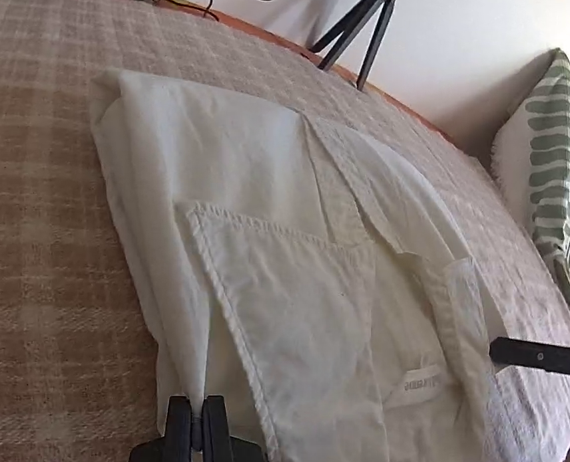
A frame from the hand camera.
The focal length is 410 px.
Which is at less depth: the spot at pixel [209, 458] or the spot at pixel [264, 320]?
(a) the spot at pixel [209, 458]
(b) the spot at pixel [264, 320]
(a)
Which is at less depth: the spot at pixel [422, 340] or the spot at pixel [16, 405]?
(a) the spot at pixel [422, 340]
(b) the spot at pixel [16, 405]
(b)
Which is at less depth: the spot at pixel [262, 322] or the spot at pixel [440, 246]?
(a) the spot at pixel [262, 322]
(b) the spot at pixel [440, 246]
(a)
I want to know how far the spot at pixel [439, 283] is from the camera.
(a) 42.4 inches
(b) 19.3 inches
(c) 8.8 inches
(c)
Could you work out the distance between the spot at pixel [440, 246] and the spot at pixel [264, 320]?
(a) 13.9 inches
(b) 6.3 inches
(b)
